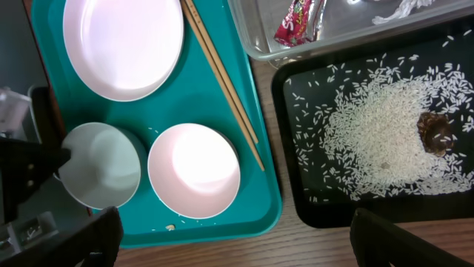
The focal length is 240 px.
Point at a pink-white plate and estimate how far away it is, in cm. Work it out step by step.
Position in the image: (193, 162)
Opposite edges: (194, 124), (194, 218)
Apparent size = 218 - 124 = 94 px
Actual size ≈ 12.6 cm
Depth = focal length * actual size / apparent size = 240 * 12.6 / 94 = 32.2 cm
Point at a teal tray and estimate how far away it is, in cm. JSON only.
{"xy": [188, 100], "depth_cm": 32.4}
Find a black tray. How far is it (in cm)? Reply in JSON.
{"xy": [410, 208], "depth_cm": 26.9}
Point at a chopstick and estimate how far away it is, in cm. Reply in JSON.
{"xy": [218, 73], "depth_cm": 30.4}
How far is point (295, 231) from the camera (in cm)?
31.4
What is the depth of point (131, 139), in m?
0.340
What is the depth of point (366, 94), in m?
0.265
